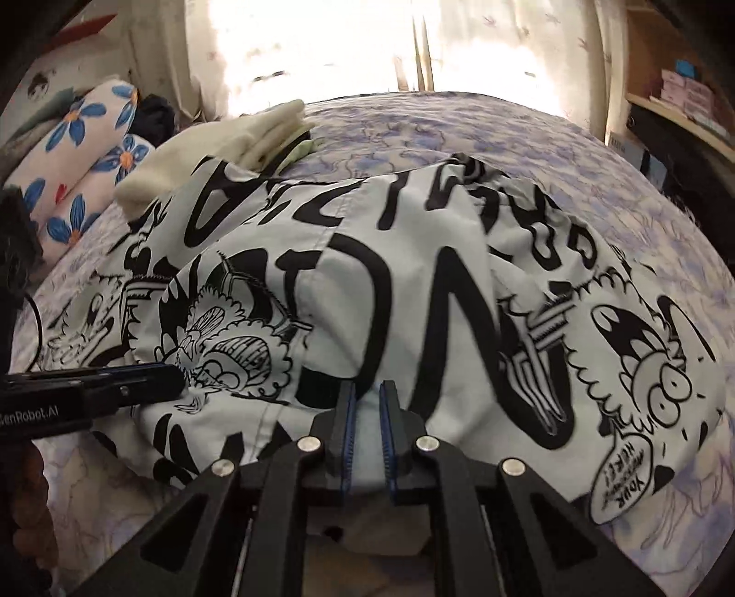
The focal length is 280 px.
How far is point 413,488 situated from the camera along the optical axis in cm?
6.3

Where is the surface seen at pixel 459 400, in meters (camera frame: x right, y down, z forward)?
(0.035, 0.033, 0.102)

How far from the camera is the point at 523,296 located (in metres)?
0.149

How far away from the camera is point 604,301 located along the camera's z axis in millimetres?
148

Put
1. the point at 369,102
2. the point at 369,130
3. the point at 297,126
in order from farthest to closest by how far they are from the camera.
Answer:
the point at 369,102 > the point at 369,130 > the point at 297,126

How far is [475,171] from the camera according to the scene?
8.62 inches

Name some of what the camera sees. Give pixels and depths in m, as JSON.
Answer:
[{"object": "garment", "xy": [413, 256], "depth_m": 0.131}]

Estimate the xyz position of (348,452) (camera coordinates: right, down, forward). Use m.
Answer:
(-0.006, 0.040, 0.075)

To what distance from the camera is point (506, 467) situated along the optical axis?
0.204 feet

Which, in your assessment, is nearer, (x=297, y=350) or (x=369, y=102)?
(x=297, y=350)

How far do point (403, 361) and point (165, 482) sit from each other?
0.475ft

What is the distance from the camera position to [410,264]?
12.8 centimetres

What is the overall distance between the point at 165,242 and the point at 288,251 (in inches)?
5.87

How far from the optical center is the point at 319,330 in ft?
0.405

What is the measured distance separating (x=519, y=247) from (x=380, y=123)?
0.458 m

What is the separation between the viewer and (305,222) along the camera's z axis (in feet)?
0.523

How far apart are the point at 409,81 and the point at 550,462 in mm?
1299

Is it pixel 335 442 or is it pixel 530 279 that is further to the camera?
pixel 530 279
